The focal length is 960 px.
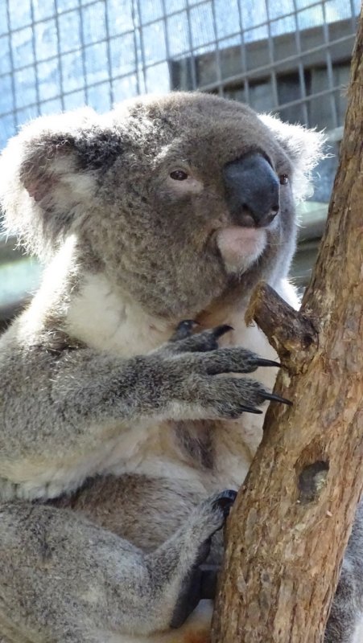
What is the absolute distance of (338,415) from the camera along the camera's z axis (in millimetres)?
1971

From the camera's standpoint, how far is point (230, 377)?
2.22m

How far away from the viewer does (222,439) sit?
2734 mm

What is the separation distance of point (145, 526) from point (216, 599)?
49 cm

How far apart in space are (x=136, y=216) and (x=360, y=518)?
106 cm

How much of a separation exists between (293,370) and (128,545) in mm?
733

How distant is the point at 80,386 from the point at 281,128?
1.35m

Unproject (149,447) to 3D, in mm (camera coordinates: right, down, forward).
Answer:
(-90, 351, 2670)

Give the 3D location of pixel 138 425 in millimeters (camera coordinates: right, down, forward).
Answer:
(-107, 257, 2363)

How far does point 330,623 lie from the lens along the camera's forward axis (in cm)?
247

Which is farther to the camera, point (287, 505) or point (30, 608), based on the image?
point (30, 608)

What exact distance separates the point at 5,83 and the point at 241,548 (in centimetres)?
389

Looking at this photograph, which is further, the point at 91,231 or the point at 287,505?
the point at 91,231

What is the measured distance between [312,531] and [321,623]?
21cm

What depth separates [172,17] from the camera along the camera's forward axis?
4992 mm

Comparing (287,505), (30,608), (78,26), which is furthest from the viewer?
(78,26)

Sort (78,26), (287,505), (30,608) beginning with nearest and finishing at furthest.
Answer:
(287,505)
(30,608)
(78,26)

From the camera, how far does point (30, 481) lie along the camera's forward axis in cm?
254

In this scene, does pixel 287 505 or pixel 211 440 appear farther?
pixel 211 440

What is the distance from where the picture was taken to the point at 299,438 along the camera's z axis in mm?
1993

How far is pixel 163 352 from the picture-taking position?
2365 millimetres

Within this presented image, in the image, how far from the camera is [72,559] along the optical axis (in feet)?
7.92

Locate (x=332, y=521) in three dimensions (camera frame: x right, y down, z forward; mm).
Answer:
(314, 415, 1985)
